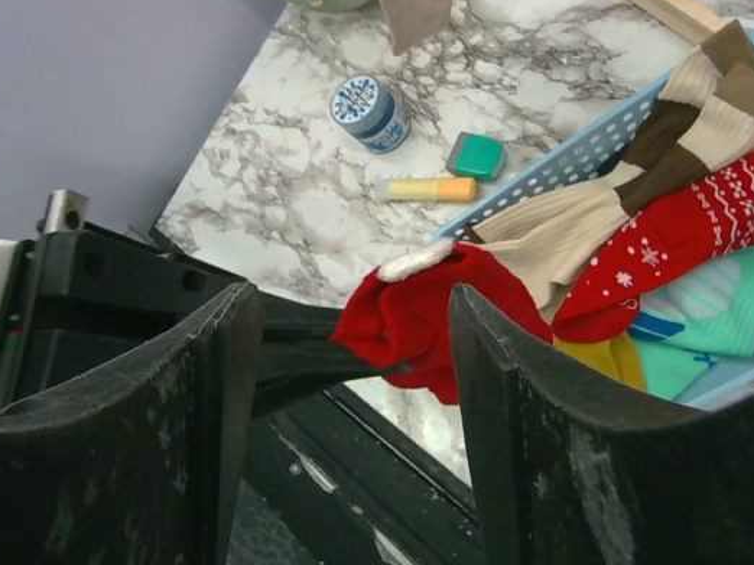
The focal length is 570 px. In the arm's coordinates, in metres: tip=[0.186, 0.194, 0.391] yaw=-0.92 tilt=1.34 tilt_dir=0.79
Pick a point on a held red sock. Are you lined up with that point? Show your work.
Held red sock: pixel (435, 312)
Where the gripper would land if lowered straight down: (614, 419)
Gap right in the picture ≈ -0.003 m
Gap up in the picture ≈ 0.010 m
Picture right, in the arm's axes = (cos(yaw), sin(yaw)) = (cos(-0.92), sin(-0.92)) = (0.606, -0.796)
Picture up, in the arm's axes = (-sin(yaw), cos(yaw)) = (0.796, 0.606)
Move = gap right × picture right + gap up × picture up = -0.003 × (0.606, -0.796) + 0.010 × (0.796, 0.606) = (0.006, 0.008) m
Target = tip + move = (0.186, 0.194) + (0.006, 0.008) = (0.192, 0.202) m
Length of the move = √(0.006² + 0.008²) = 0.010 m
Lined up (within 0.02 m)? 0.010 < 0.02, so yes
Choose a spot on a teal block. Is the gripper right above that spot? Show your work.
Teal block: pixel (475, 155)
Where the gripper would land if lowered straight down: (614, 419)
Gap right in the picture ≈ -0.082 m
Gap up in the picture ≈ 0.254 m
Picture right, in the arm's axes = (cos(yaw), sin(yaw)) = (cos(-0.92), sin(-0.92)) = (0.606, -0.796)
Picture up, in the arm's axes = (-sin(yaw), cos(yaw)) = (0.796, 0.606)
Move = gap right × picture right + gap up × picture up = -0.082 × (0.606, -0.796) + 0.254 × (0.796, 0.606) = (0.152, 0.219) m
Target = tip + move = (0.186, 0.194) + (0.152, 0.219) = (0.338, 0.413) m
Length of the move = √(0.152² + 0.219²) = 0.267 m
Lined up (within 0.02 m)? 0.267 ≥ 0.02, so no
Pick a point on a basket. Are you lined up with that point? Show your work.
Basket: pixel (587, 153)
Where the gripper would land if lowered straight down: (614, 419)
Gap right in the picture ≈ 0.025 m (measured parallel to the ground, though from here the point appears left of the landing spot)
Gap up in the picture ≈ 0.202 m
Picture right, in the arm's axes = (cos(yaw), sin(yaw)) = (cos(-0.92), sin(-0.92)) = (0.606, -0.796)
Picture up, in the arm's axes = (-sin(yaw), cos(yaw)) = (0.796, 0.606)
Move = gap right × picture right + gap up × picture up = 0.025 × (0.606, -0.796) + 0.202 × (0.796, 0.606) = (0.176, 0.103) m
Target = tip + move = (0.186, 0.194) + (0.176, 0.103) = (0.362, 0.297) m
Length of the move = √(0.176² + 0.103²) = 0.204 m
Lined up (within 0.02 m)? 0.204 ≥ 0.02, so no
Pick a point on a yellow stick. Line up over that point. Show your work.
Yellow stick: pixel (435, 188)
Where the gripper would land if lowered straight down: (614, 419)
Gap right in the picture ≈ -0.130 m
Gap up in the picture ≈ 0.232 m
Picture right, in the arm's axes = (cos(yaw), sin(yaw)) = (cos(-0.92), sin(-0.92)) = (0.606, -0.796)
Picture up, in the arm's axes = (-sin(yaw), cos(yaw)) = (0.796, 0.606)
Move = gap right × picture right + gap up × picture up = -0.130 × (0.606, -0.796) + 0.232 × (0.796, 0.606) = (0.106, 0.244) m
Target = tip + move = (0.186, 0.194) + (0.106, 0.244) = (0.292, 0.438) m
Length of the move = √(0.106² + 0.244²) = 0.266 m
Lined up already (within 0.02 m)? 0.266 ≥ 0.02, so no
